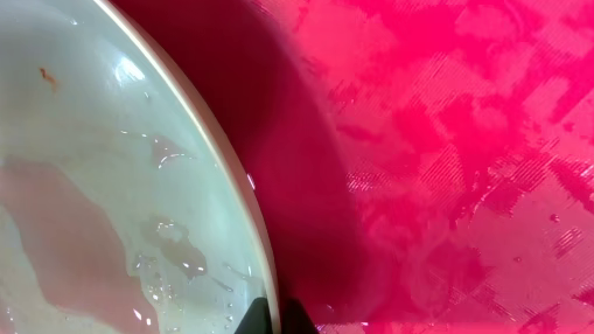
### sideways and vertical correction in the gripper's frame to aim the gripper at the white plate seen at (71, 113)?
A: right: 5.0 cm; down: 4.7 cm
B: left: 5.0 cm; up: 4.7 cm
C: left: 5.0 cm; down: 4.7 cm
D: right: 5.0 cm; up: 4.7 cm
B: left: 5.0 cm; up: 4.7 cm

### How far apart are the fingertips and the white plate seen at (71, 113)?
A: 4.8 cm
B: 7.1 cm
B: 7.1 cm

